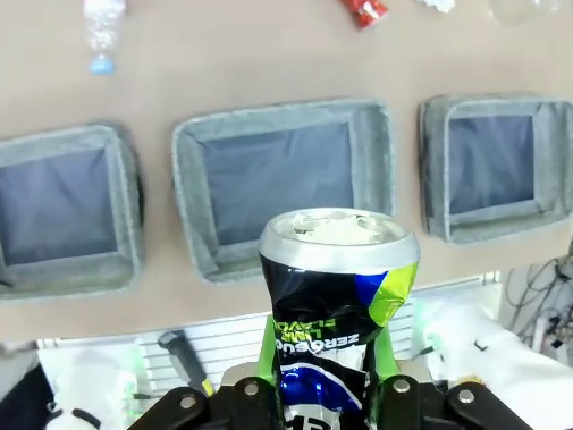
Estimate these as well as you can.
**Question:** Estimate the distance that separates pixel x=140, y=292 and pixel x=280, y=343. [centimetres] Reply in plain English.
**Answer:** Close to 54.6 centimeters.

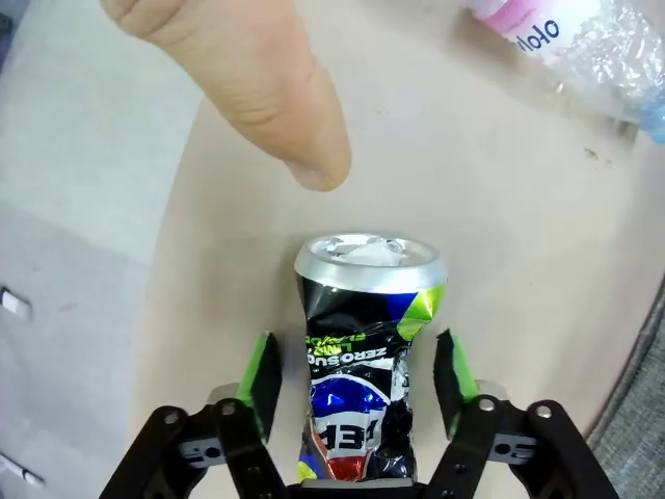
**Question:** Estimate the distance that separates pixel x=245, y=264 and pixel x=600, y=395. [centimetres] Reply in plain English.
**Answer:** Close to 21.6 centimeters.

